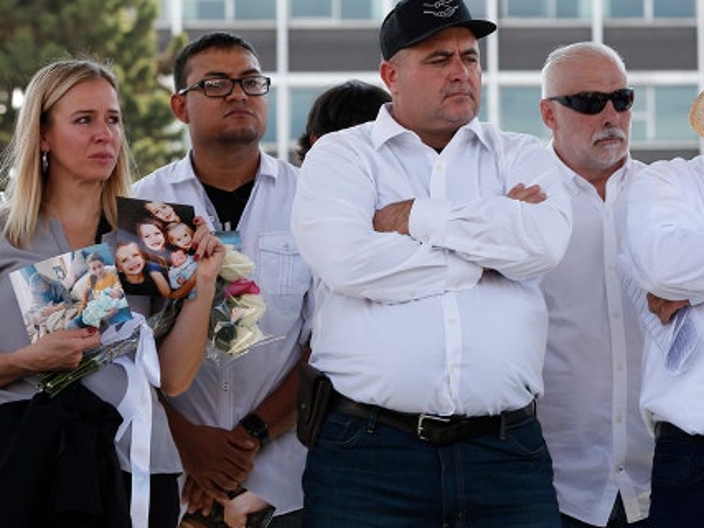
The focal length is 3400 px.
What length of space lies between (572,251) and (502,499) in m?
1.88

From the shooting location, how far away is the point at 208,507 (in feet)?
36.2

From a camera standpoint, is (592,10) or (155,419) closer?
(155,419)

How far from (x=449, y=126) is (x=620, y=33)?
53920 mm

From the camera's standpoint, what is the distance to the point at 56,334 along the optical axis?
9440mm

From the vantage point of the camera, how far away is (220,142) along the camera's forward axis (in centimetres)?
1147

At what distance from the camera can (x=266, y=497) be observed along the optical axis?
10.9 m

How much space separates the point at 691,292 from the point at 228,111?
7.54 feet

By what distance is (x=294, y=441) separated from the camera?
433 inches

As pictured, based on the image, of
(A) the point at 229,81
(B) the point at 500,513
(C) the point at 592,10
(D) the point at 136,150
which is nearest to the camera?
(B) the point at 500,513

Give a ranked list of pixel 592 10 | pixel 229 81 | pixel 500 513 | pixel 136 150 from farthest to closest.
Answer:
pixel 592 10 → pixel 136 150 → pixel 229 81 → pixel 500 513

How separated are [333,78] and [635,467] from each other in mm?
53029

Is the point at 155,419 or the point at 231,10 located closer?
the point at 155,419

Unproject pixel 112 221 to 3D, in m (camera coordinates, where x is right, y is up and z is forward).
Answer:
(-0.71, 0.13, 10.15)

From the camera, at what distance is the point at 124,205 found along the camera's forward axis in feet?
31.8

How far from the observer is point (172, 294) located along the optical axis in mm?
9846

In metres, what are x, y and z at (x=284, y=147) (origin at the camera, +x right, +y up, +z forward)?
(-1.22, 2.11, 61.66)

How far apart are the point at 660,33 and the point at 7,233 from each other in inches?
2161

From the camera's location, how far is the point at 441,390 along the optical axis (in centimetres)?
948

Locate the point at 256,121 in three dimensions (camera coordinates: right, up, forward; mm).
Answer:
(-324, 484, 11539)

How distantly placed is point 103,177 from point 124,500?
117 centimetres

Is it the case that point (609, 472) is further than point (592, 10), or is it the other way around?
point (592, 10)

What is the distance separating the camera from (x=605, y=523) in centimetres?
1088
